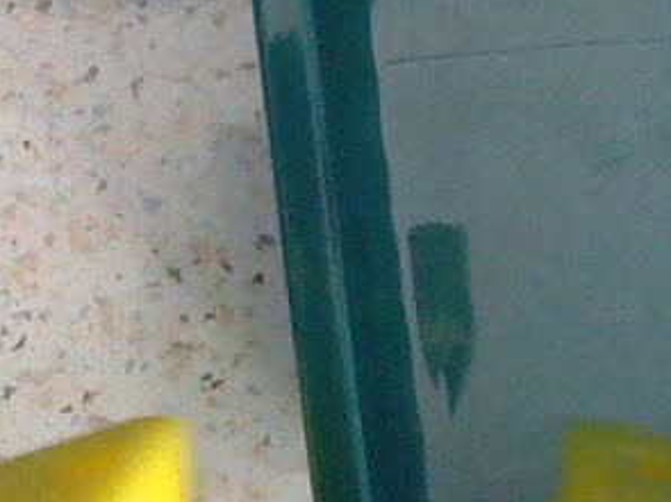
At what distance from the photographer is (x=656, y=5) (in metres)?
0.15

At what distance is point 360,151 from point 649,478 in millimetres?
88

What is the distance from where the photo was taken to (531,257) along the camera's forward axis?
0.524 ft

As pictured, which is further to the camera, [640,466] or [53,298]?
[53,298]

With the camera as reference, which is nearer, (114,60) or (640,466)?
(640,466)

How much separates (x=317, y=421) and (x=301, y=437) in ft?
0.06

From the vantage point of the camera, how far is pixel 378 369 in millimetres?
159

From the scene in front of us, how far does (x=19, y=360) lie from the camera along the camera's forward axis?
0.525 ft

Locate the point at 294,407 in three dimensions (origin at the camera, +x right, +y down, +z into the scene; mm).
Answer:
(-7, 28, 163)

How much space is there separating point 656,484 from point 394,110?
0.303ft

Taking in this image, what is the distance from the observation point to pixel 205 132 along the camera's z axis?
15.6 centimetres

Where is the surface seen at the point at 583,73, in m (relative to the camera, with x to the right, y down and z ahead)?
(0.045, -0.032, 0.157)

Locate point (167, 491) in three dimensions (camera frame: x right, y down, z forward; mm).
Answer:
(-16, 22, 86)

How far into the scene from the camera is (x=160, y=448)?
0.277 ft

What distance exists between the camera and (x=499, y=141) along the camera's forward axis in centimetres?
15.8

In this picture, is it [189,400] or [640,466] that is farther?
[189,400]

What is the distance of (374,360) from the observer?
15.9 cm

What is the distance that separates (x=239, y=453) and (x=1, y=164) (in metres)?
0.07

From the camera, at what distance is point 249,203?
158 mm

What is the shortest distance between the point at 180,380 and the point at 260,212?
0.108 feet

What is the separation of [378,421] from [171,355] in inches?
1.51
